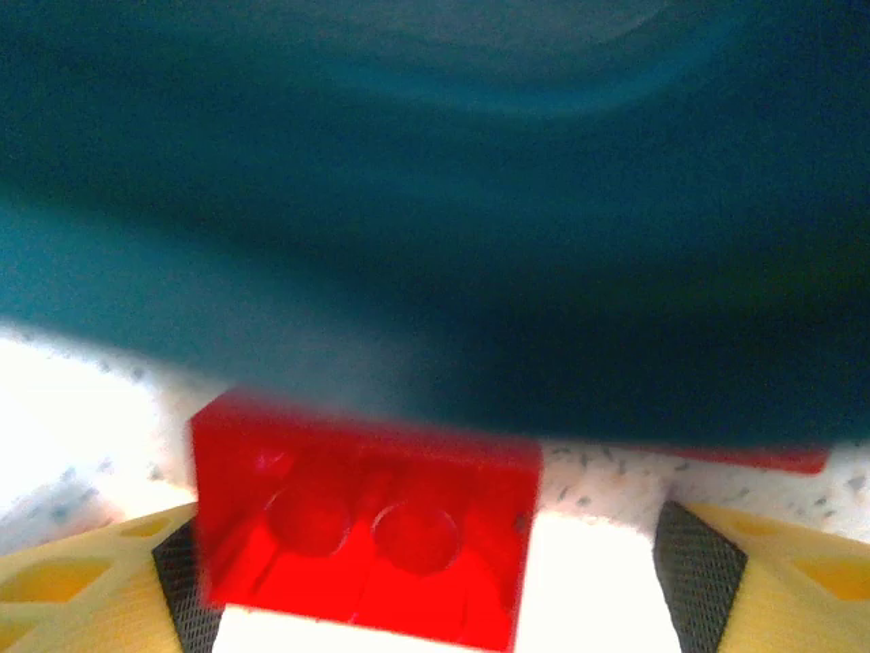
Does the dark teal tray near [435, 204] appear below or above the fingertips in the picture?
above
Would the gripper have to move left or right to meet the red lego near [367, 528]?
left
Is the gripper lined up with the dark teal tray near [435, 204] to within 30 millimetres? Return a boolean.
false
